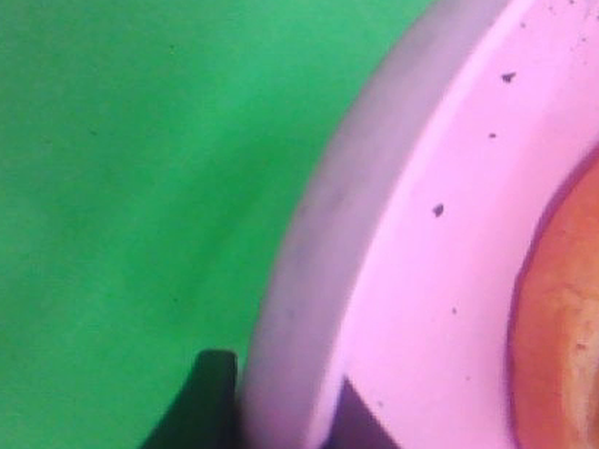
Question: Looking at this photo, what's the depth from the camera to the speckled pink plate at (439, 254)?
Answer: From the lens, the speckled pink plate at (439, 254) is about 14.1 cm away.

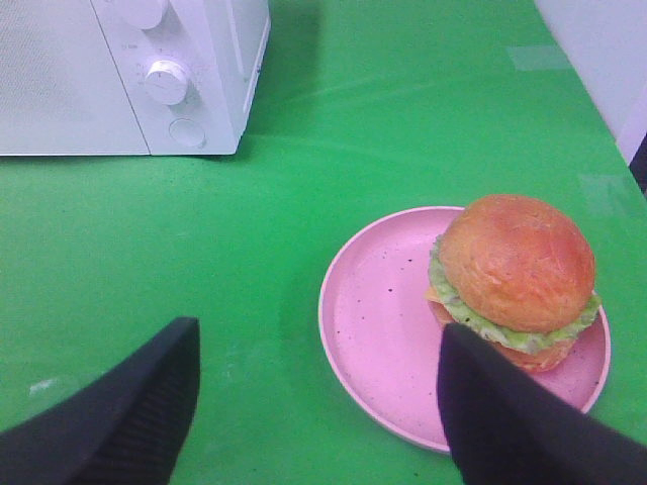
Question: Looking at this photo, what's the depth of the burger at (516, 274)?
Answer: From the lens, the burger at (516, 274) is about 32.0 cm away.

